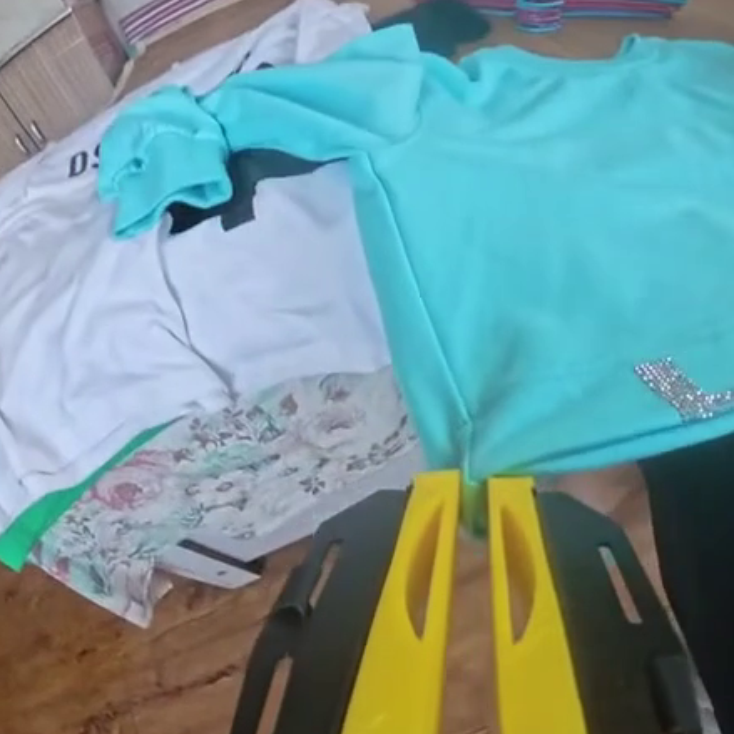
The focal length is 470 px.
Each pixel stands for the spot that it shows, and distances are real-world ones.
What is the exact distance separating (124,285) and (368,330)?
0.236 m

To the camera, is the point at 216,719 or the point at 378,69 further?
the point at 216,719

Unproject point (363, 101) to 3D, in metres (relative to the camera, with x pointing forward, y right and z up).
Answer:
(0.440, -0.015, 0.261)

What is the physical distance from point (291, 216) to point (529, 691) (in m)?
0.403

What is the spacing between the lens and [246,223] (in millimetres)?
419

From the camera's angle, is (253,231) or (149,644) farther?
(149,644)

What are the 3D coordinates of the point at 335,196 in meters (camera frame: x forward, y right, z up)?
(0.395, -0.030, 0.143)

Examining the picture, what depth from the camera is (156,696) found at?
37.53 inches

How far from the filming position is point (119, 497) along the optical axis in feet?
1.831

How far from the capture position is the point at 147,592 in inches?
29.62

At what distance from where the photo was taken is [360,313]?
417 mm

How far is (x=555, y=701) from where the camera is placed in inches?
2.12

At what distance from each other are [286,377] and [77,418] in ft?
0.734

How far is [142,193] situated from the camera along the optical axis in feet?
1.415

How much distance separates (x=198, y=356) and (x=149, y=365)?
46mm

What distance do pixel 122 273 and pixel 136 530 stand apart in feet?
1.342

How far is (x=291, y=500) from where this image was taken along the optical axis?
27.75 inches

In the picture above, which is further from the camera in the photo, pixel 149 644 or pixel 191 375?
pixel 149 644

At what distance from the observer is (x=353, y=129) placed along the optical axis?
1.265 ft

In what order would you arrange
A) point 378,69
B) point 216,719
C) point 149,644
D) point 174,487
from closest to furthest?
point 378,69
point 174,487
point 216,719
point 149,644

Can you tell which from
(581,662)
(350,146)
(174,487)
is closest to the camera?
(581,662)

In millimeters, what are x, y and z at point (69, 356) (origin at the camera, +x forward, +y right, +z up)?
(426, -291, 23)
